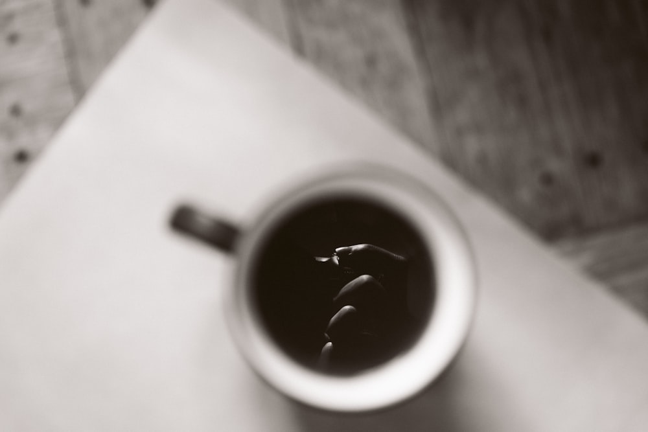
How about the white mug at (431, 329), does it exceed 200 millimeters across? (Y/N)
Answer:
N
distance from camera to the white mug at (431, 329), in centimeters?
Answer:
34.9 centimeters
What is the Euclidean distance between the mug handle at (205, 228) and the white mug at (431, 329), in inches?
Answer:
3.7 inches
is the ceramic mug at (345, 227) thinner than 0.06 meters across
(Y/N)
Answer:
N
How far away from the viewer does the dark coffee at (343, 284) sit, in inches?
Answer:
14.0 inches
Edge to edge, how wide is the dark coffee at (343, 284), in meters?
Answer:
0.070 meters
